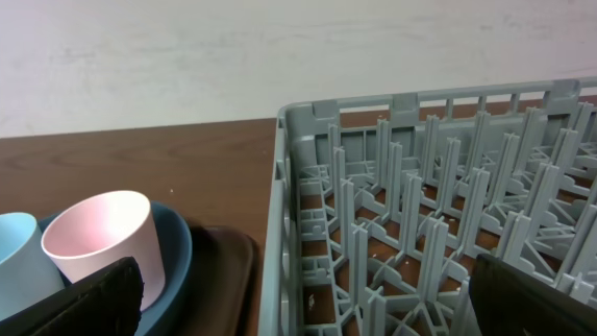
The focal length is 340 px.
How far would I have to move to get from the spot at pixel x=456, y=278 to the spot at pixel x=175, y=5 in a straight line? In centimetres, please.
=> Approx. 53.2 cm.
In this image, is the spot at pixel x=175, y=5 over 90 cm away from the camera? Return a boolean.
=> False
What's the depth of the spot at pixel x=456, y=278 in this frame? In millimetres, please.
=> Approx. 279 mm.
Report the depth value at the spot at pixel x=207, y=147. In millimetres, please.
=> Approx. 540 mm.
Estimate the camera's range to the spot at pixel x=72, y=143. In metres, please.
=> Approx. 0.599 m.
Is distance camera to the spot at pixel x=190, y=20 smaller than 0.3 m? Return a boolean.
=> False
